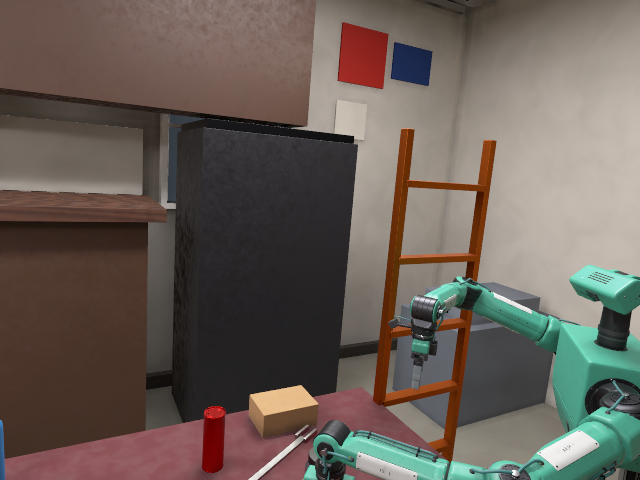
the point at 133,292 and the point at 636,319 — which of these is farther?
the point at 636,319

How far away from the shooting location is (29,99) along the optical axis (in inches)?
105.75

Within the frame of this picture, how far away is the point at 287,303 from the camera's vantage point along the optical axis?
269.5 centimetres

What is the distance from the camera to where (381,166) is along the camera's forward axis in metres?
3.981

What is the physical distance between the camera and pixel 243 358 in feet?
8.606

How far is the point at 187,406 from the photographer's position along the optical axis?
8.881ft

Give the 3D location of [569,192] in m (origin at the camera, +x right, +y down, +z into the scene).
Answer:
(1.863, -0.355, 3.296)

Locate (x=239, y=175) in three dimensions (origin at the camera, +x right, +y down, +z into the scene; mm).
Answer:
(-440, -352, 2411)

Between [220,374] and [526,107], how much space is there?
10.216 feet

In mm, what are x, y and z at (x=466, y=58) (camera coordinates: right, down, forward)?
(1382, -1712, 4162)

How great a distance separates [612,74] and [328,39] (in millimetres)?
2052

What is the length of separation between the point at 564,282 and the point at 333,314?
72.02 inches

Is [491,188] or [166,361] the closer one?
[166,361]

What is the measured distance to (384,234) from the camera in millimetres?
4135

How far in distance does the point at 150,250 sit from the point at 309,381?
1460 mm

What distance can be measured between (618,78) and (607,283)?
2.514 metres

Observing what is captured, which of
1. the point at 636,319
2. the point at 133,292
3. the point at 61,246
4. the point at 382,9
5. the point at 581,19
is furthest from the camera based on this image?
the point at 382,9

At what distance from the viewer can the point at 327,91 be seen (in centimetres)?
360.0

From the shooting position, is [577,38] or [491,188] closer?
[577,38]

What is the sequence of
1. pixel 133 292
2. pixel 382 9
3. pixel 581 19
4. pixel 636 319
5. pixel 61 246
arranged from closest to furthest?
pixel 61 246 < pixel 133 292 < pixel 636 319 < pixel 581 19 < pixel 382 9

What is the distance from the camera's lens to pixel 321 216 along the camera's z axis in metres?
2.697

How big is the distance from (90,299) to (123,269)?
217 millimetres

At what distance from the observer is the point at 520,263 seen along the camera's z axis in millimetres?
3671
